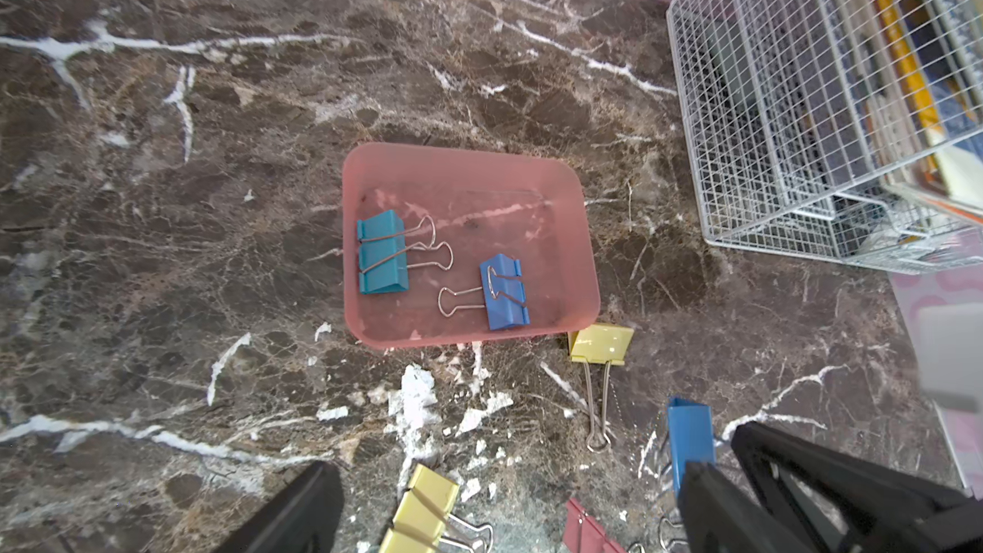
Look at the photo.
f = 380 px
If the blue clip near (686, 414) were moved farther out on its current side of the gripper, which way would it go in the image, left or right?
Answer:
right
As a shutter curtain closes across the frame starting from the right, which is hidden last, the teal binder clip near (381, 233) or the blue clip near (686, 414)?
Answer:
the teal binder clip
